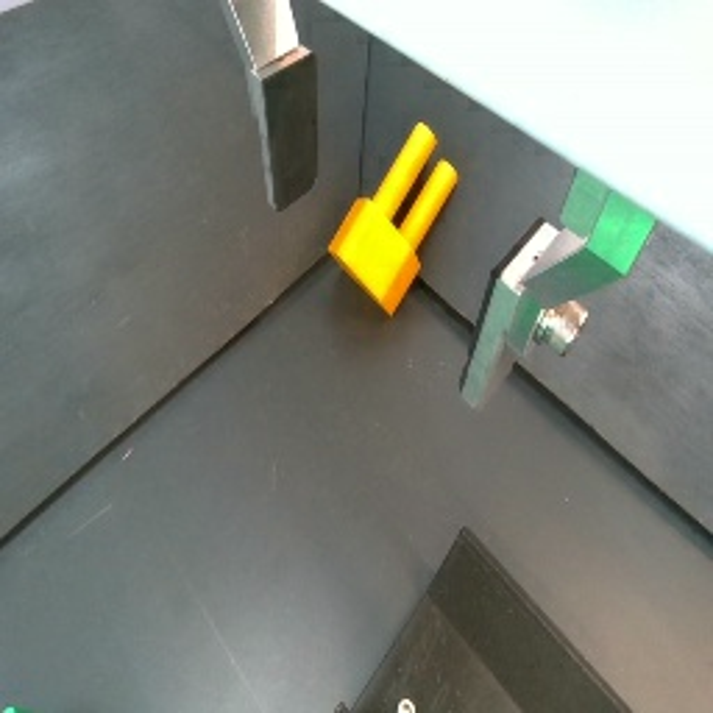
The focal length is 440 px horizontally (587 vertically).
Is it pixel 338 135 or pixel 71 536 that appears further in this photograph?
pixel 338 135

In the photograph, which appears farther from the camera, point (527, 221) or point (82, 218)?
point (527, 221)

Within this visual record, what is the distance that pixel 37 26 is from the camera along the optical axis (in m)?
0.277

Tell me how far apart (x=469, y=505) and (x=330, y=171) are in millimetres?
242

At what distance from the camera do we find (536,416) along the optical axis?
0.326 meters

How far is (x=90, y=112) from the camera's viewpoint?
293 mm

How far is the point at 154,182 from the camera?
315mm

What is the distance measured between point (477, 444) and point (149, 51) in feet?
1.041

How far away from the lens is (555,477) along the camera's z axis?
30.3 cm

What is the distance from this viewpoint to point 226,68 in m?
0.337

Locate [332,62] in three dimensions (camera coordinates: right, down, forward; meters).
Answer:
(-0.014, -0.198, 0.385)

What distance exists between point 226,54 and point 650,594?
0.409 meters

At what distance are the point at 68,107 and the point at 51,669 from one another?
26.4 cm

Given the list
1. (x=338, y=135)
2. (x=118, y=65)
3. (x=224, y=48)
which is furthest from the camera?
(x=338, y=135)

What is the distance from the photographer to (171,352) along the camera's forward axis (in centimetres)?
32.7

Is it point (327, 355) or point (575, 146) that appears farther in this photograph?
point (327, 355)

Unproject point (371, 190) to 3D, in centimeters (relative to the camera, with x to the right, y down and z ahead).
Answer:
(2.2, -11.7, 40.2)

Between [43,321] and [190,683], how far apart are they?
0.197m

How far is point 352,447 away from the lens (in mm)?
316

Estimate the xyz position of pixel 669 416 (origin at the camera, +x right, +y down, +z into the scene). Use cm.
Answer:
(21.3, 2.8, 28.6)

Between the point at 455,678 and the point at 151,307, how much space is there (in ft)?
0.892

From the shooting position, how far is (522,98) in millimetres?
70

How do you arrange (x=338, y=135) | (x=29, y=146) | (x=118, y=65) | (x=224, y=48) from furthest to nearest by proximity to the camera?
(x=338, y=135) > (x=224, y=48) > (x=118, y=65) > (x=29, y=146)
